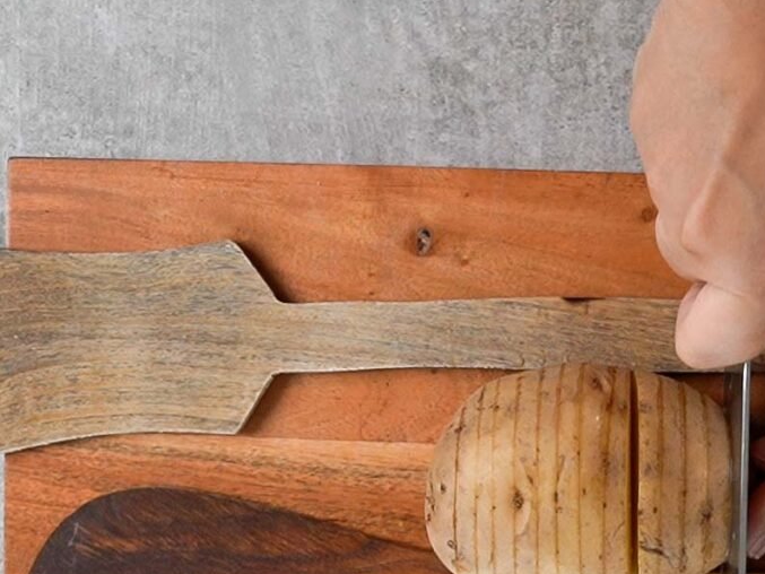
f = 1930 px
Prompt: whether the spot at pixel (453, 41) is farther from the viewer than the spot at pixel (728, 46)
[A] Yes
[B] No
Response: A

Prompt: what depth is the sliced potato at (581, 486) at
[A] 5.3 inches
[B] 43.7 inches
[C] 21.6 inches
[D] 10.7 inches
Response: C

Prompt: Is the spot at pixel (272, 136) at less than 40 inches from the camera?
[A] Yes
[B] No
Response: A

Prompt: I'd like to know the distance between the spot at pixel (512, 340) and the sliced potato at (581, 486).
[A] 24.1 inches
[B] 5.5 inches
[C] 2.6 inches
[D] 11.5 inches
Response: C

Prompt: Does the spot at pixel (512, 340) lie beyond 10 inches of the camera?
[A] Yes
[B] No
Response: A

